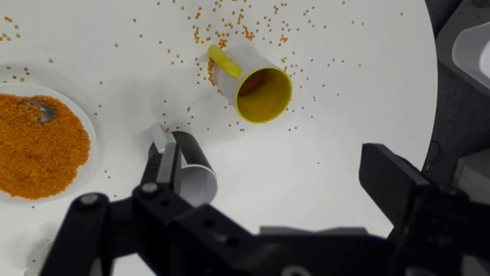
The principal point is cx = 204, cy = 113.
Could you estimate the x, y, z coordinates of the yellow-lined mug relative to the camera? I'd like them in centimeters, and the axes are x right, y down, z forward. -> 8.7, -2.8, 49.9
